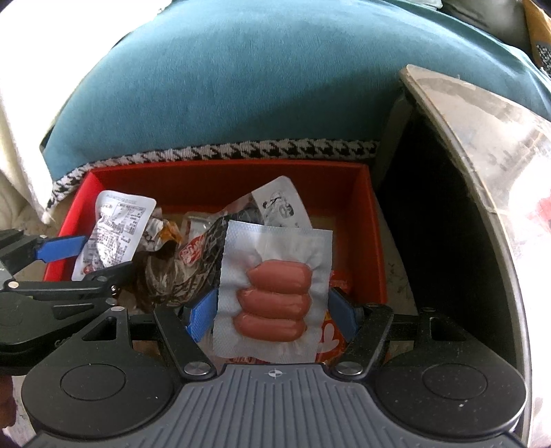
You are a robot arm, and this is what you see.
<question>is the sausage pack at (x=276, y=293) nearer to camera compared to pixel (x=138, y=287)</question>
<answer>Yes.</answer>
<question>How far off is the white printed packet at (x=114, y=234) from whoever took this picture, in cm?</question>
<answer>18.2</answer>
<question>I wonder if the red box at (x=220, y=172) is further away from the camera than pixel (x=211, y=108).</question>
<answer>Yes.</answer>
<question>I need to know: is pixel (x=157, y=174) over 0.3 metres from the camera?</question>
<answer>No.</answer>
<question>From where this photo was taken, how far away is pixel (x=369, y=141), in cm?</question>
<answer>22.9</answer>
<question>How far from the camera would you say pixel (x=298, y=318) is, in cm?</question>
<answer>13.2</answer>
